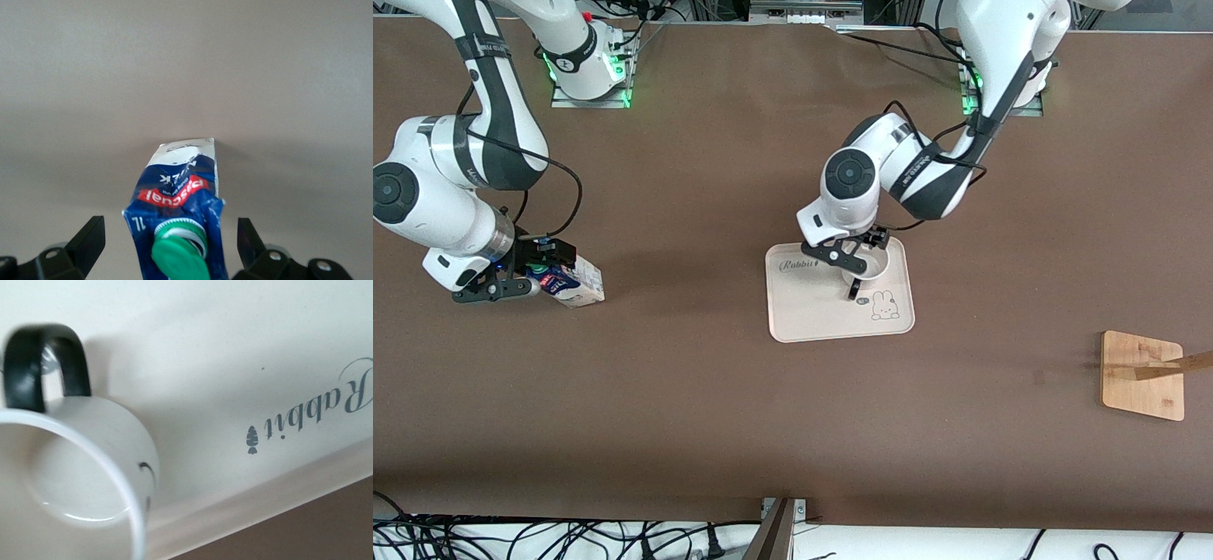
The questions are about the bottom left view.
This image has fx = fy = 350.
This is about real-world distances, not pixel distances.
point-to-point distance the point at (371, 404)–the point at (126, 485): 15 cm
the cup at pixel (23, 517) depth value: 18 cm
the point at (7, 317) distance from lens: 20 cm
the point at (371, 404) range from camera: 20 cm
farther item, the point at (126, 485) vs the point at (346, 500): the point at (346, 500)
